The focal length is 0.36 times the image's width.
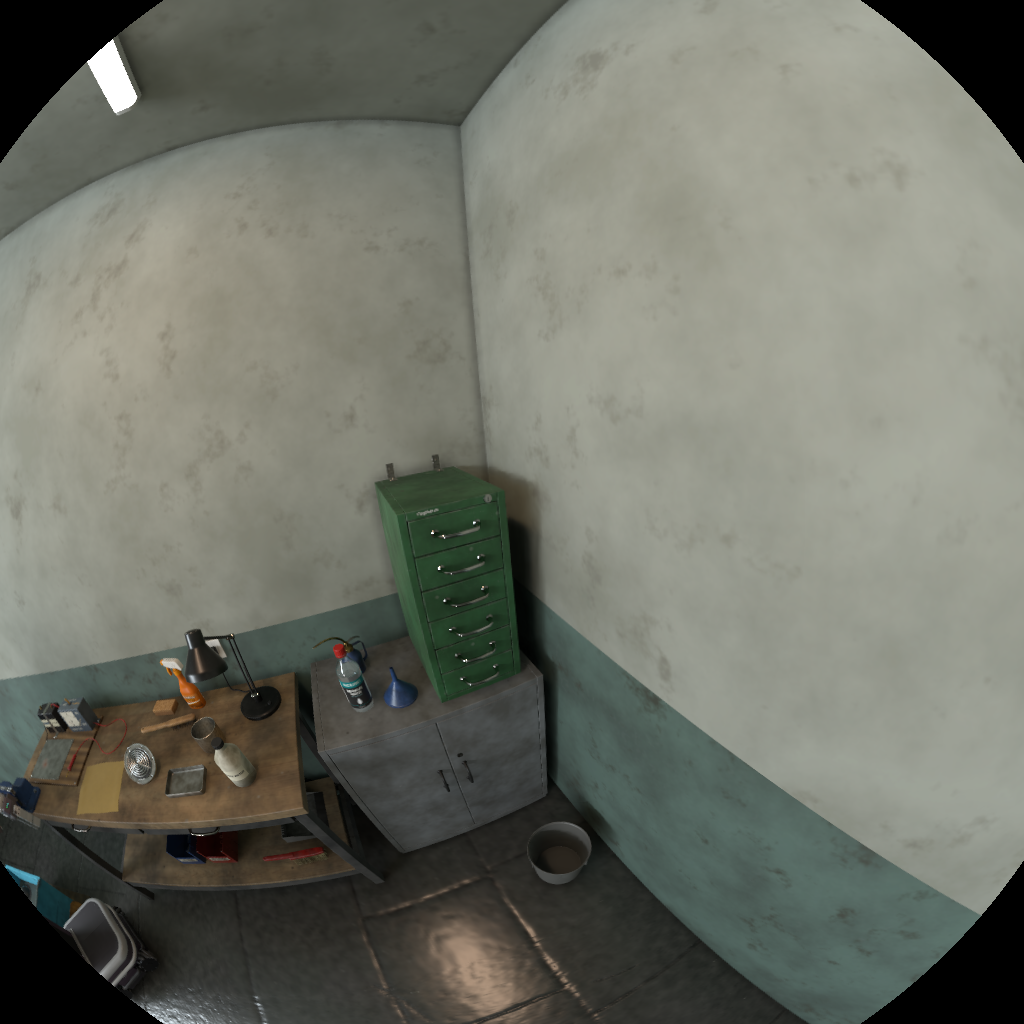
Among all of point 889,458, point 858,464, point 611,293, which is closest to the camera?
point 889,458

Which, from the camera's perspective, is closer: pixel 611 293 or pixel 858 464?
pixel 858 464

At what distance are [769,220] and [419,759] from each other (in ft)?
4.979

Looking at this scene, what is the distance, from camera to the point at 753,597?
0.500 metres

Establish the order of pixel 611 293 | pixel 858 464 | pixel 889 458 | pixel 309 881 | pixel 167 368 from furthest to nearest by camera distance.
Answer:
pixel 309 881, pixel 167 368, pixel 611 293, pixel 858 464, pixel 889 458

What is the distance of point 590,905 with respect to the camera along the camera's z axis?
2.832 feet

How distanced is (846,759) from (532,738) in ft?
3.599

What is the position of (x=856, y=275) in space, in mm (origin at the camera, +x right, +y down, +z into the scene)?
(405, -278, 238)

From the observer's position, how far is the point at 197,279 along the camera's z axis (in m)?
0.694

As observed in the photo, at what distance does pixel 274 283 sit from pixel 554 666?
5.134ft

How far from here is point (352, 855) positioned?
85.3 centimetres

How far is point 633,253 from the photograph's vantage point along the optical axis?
535 millimetres

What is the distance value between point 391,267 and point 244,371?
1.865 ft

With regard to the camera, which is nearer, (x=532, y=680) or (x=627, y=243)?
(x=627, y=243)

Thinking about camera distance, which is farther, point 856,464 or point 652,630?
point 652,630

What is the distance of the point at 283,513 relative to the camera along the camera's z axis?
104.5cm

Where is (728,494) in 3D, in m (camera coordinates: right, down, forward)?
(0.338, -0.027, 0.515)

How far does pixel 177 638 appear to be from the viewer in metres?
0.919

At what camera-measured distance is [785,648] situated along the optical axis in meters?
0.449

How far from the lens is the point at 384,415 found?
112.5 cm

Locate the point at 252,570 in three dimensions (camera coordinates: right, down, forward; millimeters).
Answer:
(-868, 196, 1030)

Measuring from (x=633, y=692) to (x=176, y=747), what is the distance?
4.903ft

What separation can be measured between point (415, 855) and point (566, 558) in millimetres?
1526
